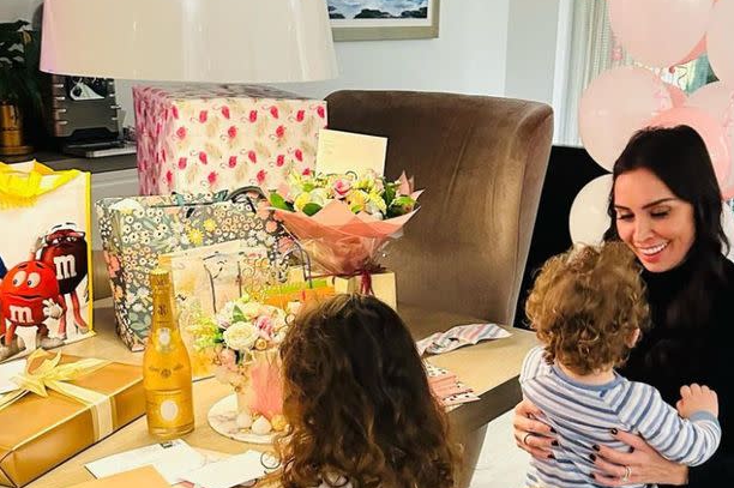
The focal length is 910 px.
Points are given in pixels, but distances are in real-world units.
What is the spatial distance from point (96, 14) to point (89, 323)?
779 millimetres

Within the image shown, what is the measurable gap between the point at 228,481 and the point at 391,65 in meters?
3.08

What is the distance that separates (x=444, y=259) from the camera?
7.62 feet

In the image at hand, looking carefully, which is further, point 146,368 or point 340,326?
point 146,368

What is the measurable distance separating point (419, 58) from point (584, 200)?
1.89 m

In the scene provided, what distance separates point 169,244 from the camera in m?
1.66

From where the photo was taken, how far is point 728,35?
2.29m

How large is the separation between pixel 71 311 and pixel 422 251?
3.20 feet

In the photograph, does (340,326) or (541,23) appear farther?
(541,23)

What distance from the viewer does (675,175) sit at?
1554 millimetres

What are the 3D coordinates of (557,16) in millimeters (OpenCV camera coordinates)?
(949, -1137, 4532)

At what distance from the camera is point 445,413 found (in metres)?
1.22

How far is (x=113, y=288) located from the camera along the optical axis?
5.57ft

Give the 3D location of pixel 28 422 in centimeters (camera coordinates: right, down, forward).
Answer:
(-47, 25, 128)

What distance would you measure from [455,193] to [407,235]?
0.56ft

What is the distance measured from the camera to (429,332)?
185 cm

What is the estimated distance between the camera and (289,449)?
1143 mm

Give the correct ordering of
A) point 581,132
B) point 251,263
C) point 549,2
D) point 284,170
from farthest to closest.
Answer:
point 549,2, point 581,132, point 284,170, point 251,263

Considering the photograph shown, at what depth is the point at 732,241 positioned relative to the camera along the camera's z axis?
236 cm

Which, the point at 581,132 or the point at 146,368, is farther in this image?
the point at 581,132

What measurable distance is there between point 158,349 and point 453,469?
0.47 meters

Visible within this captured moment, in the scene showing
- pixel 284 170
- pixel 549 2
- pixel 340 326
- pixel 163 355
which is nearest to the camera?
pixel 340 326

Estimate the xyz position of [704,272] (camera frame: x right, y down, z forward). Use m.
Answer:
(0.59, 0.05, 1.58)
